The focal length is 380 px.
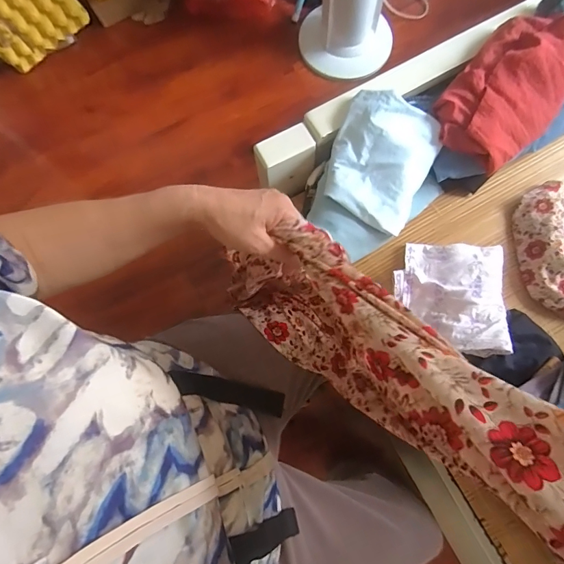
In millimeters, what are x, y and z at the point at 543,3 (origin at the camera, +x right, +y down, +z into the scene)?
(466, -494, 686)

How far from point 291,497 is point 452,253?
1.501 feet

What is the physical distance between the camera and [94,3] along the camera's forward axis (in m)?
1.23

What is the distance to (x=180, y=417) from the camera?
0.31 m

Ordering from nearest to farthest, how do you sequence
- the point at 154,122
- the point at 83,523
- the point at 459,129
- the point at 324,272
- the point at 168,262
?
the point at 83,523 < the point at 324,272 < the point at 459,129 < the point at 168,262 < the point at 154,122

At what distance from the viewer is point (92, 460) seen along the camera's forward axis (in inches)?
9.60

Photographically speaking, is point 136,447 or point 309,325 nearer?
point 136,447

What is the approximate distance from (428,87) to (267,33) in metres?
0.80

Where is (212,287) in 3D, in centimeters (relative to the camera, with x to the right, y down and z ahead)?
(-20.6, 1.8, 114.7)

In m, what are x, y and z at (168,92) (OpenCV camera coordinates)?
(-0.360, -0.600, 1.253)

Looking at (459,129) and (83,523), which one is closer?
(83,523)

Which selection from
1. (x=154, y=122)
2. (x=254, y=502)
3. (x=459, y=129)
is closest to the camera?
(x=254, y=502)

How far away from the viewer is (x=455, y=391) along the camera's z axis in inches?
8.97

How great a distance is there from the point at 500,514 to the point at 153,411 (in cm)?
58.0

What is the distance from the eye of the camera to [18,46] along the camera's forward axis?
1208 millimetres

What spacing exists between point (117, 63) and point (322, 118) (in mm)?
944

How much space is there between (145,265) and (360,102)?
708 millimetres

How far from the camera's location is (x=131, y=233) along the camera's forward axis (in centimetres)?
37.6

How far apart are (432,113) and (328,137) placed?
176 millimetres

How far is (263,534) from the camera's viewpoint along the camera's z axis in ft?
1.22

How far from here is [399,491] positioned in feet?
1.93

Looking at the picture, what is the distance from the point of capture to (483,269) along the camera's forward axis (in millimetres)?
623

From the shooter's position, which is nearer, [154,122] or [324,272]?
[324,272]
